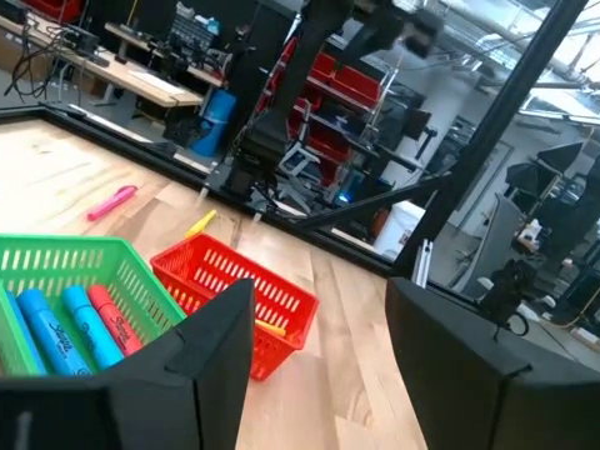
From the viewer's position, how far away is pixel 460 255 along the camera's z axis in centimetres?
488.0

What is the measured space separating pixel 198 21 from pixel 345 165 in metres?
2.139

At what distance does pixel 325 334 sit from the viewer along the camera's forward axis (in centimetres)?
50.2

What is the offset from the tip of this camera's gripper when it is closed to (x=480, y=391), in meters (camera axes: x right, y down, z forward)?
(0.023, 0.007, -0.044)

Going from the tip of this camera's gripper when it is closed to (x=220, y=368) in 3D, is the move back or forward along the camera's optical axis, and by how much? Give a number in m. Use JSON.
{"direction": "back", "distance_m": 0.039}

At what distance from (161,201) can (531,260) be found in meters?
0.719

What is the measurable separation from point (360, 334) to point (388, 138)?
12.554 ft

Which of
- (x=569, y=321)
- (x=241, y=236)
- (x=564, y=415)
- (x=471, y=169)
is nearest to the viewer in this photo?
(x=564, y=415)

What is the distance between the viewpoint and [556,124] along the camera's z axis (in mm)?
4556

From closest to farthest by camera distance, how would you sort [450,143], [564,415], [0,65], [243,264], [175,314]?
[564,415], [175,314], [243,264], [0,65], [450,143]

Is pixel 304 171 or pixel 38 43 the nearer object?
pixel 38 43

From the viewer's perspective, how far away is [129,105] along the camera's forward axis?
2163mm

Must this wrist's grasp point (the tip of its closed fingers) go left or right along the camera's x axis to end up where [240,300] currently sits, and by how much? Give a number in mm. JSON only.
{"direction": "left", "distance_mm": 20}

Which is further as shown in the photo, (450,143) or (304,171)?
(450,143)

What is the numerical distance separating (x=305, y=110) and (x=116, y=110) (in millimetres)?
2530

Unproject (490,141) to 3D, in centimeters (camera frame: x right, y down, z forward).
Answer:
(34.1, -14.9, 73.5)

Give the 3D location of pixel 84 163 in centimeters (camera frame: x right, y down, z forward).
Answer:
(-33.2, -9.5, 61.0)

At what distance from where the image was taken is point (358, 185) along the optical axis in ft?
14.366

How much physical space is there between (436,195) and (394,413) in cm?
45.9

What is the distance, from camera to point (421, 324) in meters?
0.086

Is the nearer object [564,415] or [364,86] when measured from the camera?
[564,415]

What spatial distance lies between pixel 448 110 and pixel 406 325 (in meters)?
4.819

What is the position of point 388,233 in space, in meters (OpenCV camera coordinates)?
(0.857, 0.080, 3.994)

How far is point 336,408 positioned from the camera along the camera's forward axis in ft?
1.261

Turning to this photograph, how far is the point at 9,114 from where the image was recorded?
1.991 feet

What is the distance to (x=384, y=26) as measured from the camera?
43.4 centimetres

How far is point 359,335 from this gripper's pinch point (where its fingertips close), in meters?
0.456
